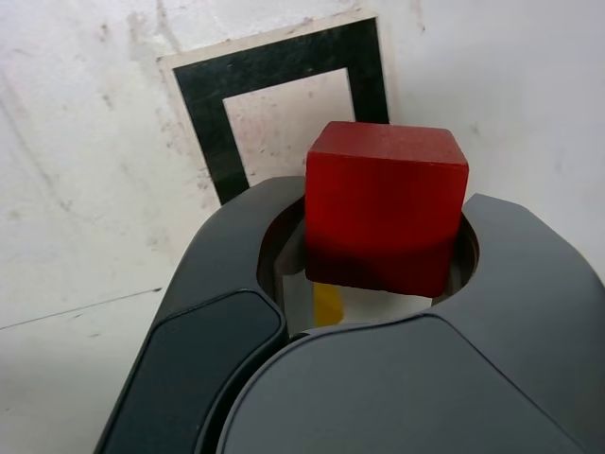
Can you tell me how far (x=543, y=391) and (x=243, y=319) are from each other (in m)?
0.050

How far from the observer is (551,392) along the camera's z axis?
0.053m

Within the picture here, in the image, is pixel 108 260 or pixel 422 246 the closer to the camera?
pixel 422 246

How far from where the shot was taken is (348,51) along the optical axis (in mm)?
177

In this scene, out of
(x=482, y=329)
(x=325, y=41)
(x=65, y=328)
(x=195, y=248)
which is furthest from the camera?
(x=65, y=328)

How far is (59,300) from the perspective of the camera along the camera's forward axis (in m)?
0.218

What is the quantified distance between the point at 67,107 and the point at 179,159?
0.056m

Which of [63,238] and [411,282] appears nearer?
[411,282]

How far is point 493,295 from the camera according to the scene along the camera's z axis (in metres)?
0.069

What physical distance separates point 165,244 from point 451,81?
177 millimetres

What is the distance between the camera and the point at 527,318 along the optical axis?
2.54 inches

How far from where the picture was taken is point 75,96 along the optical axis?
17.3 centimetres

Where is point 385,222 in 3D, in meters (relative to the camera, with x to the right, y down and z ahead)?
(0.022, -0.001, 0.096)

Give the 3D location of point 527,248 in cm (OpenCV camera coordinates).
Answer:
(5.0, 0.5, 8.1)

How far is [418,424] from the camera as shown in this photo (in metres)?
0.051

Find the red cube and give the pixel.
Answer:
(387, 208)

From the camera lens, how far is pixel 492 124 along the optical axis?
19.9 centimetres

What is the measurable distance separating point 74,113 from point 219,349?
16.4 centimetres
